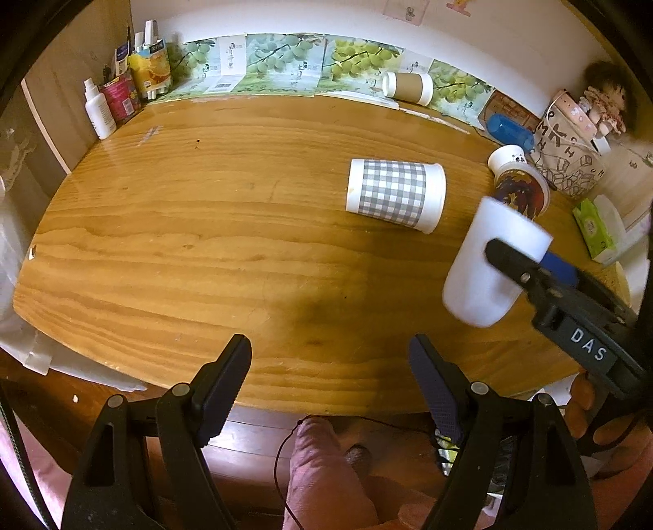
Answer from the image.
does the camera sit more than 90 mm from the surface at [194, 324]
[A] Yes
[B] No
[A]
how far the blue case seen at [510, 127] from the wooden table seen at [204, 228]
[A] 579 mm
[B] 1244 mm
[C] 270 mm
[A]
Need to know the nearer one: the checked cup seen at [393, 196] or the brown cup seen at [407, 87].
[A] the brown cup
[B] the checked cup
[B]
